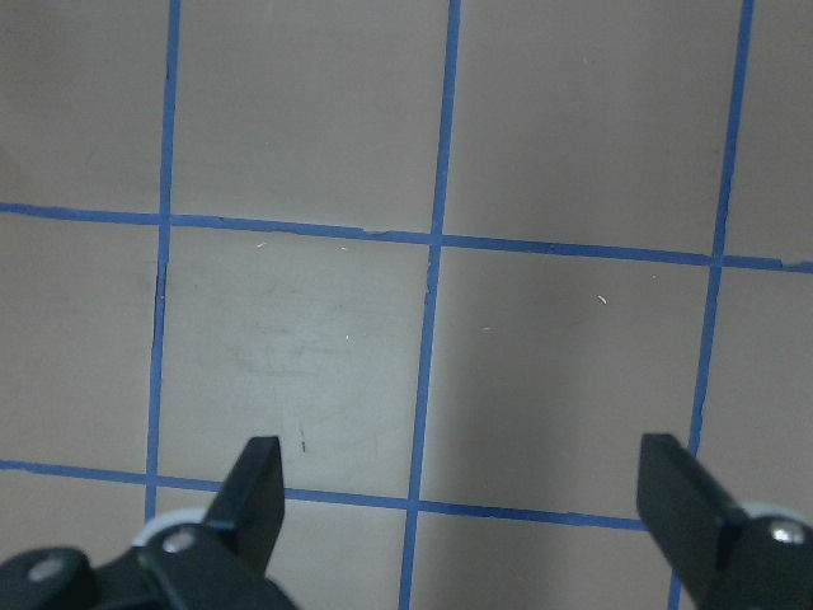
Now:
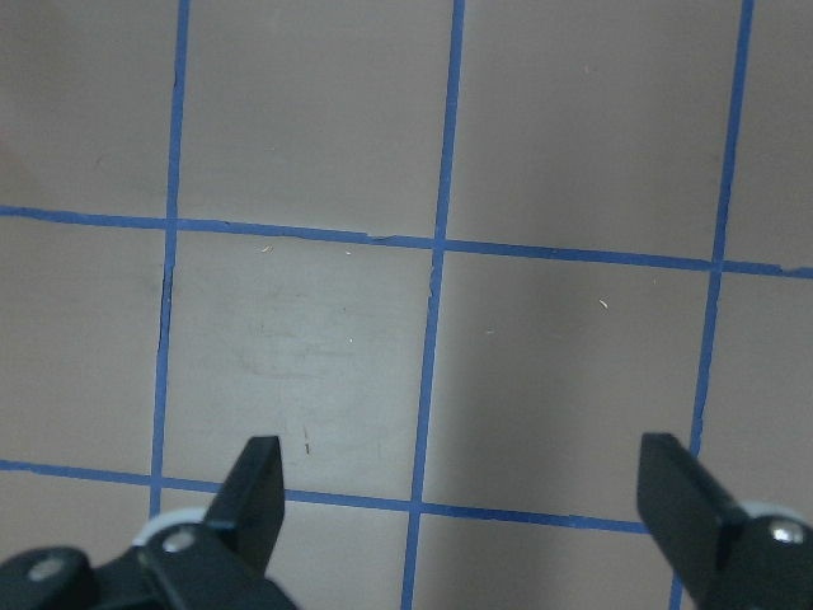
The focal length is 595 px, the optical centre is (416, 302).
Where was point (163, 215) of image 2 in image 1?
[156, 211]
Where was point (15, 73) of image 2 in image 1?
[5, 67]
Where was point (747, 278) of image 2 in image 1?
[748, 273]
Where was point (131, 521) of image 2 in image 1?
[127, 520]
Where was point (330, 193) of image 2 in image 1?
[326, 188]
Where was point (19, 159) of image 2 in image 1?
[10, 155]
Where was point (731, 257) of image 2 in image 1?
[731, 251]
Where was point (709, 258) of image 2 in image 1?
[709, 253]
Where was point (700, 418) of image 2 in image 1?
[700, 415]
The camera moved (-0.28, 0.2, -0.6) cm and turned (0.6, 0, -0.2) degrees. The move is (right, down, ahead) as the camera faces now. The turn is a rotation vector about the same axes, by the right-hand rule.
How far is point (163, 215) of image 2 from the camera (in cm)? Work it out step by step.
Same point in image 1: (156, 211)
Lens distortion: small
With the camera's turn undone = (156, 211) rotated by (-0.6, 0, 0.2) degrees = (157, 216)
Disparity in x = 157 - 163 = -6 px, too small to triangulate
Estimated depth ≈ 52.8 cm
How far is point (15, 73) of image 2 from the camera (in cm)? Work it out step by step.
Same point in image 1: (5, 67)
Lens distortion: small
With the camera's turn undone = (5, 67) rotated by (-0.6, 0, 0.2) degrees = (7, 73)
Disparity in x = 7 - 15 = -8 px, too small to triangulate
Estimated depth ≈ 52.5 cm
